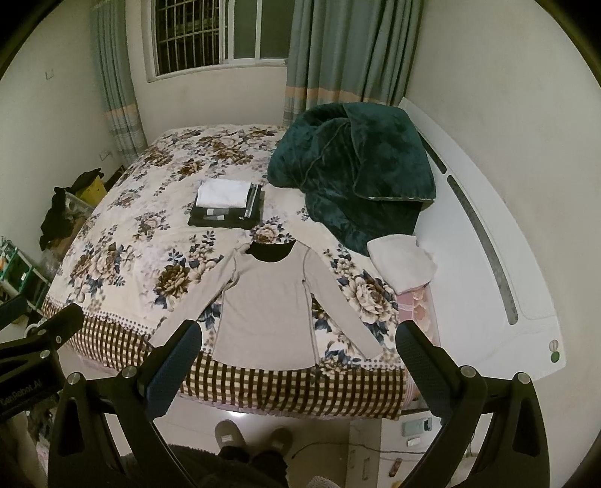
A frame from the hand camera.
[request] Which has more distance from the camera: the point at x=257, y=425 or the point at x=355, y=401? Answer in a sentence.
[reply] That would be the point at x=257, y=425.
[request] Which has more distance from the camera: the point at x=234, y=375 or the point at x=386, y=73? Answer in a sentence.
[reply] That would be the point at x=386, y=73.
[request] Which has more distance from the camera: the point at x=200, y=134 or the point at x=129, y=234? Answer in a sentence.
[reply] That would be the point at x=200, y=134.
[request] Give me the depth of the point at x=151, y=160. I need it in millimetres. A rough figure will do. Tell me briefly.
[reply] Roughly 1268 mm.
